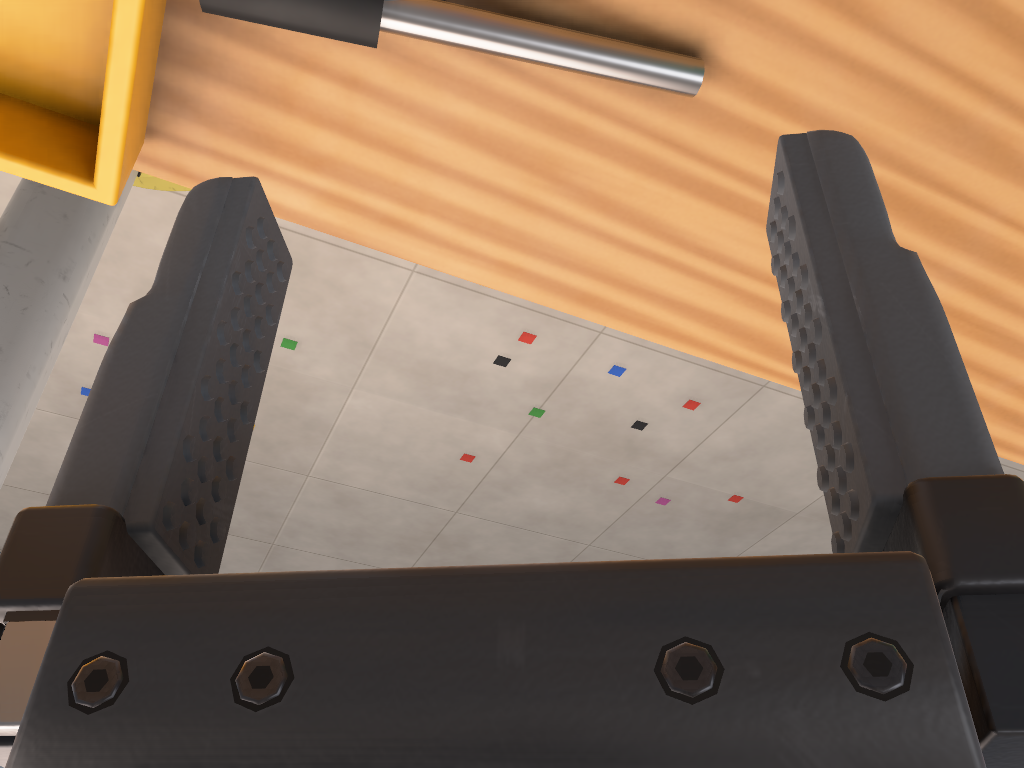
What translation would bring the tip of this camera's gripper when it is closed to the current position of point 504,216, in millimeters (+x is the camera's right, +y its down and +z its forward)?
(-4, -38, 218)

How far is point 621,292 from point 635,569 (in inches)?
12.27

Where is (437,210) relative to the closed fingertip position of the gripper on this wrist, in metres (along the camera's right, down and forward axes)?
(-0.029, -0.040, 0.216)

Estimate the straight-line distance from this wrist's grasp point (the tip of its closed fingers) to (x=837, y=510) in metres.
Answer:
0.060

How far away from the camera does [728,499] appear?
6.126 ft

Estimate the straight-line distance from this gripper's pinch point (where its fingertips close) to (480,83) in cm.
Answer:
18.8

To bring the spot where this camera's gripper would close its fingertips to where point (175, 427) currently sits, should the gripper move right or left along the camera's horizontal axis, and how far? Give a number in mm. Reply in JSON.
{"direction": "left", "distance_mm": 37}

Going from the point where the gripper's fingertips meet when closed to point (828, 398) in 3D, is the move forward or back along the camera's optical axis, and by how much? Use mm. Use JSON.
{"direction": "back", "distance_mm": 32}

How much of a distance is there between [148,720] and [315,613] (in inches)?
0.55

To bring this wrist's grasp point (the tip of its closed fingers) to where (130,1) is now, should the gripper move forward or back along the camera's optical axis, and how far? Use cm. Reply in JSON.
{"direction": "forward", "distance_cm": 11.6}

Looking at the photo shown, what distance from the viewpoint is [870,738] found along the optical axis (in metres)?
0.061

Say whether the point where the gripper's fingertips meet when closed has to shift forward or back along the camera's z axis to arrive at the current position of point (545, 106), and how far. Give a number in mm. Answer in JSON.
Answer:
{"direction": "forward", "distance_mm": 179}

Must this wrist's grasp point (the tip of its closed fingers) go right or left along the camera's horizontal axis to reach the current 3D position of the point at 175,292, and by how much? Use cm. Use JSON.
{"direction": "left", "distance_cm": 4.1}

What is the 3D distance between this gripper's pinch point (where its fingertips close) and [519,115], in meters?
0.193

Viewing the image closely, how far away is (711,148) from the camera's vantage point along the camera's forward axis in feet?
1.045

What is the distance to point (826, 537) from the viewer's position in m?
1.983

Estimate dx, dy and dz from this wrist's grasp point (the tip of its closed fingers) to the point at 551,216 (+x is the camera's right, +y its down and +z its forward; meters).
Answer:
(0.014, -0.038, 0.217)

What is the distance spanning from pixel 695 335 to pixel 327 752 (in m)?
0.347

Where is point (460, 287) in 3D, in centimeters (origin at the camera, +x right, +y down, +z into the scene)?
(-7.9, -14.8, 140.5)

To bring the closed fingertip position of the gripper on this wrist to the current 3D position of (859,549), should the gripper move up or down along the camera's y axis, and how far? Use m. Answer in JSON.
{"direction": "down", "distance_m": 0.042}
